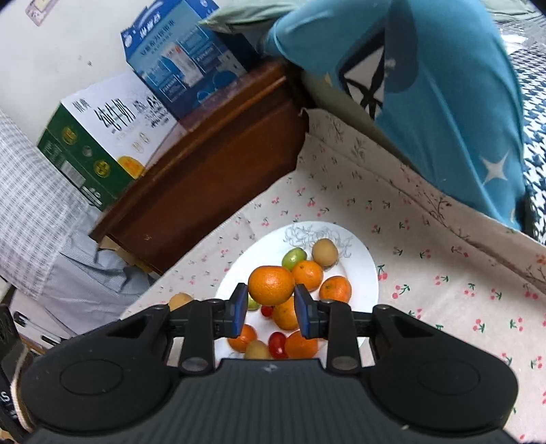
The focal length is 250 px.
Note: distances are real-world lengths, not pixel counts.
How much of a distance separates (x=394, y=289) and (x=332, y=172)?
191 mm

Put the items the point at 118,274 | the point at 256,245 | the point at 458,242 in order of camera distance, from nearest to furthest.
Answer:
the point at 458,242 < the point at 256,245 < the point at 118,274

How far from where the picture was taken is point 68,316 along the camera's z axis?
0.561 m

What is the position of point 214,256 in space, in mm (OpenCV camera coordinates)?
(-91, 43, 405)

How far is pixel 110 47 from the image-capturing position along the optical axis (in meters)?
0.505

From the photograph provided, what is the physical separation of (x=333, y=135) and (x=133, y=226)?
38.9 cm

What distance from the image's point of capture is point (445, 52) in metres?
0.079

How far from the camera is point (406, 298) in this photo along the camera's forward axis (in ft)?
0.651

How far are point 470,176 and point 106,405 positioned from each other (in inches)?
7.56

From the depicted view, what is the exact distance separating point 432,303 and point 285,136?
32.4 centimetres

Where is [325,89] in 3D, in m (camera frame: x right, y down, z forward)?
(0.068, -0.173, 0.275)

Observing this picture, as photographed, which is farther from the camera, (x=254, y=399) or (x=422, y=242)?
(x=422, y=242)

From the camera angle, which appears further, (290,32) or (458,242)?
(290,32)

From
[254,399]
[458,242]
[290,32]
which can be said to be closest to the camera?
[254,399]

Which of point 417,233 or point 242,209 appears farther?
point 242,209

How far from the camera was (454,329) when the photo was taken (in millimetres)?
153

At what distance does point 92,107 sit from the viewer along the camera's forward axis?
0.328 m

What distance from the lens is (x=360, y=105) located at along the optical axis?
194mm

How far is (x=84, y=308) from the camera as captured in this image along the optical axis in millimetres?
579

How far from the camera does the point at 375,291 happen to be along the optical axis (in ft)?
0.689

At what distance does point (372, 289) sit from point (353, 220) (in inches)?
4.14

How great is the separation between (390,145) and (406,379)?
20.3cm

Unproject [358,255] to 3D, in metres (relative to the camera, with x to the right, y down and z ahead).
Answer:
(0.089, 0.026, 0.246)
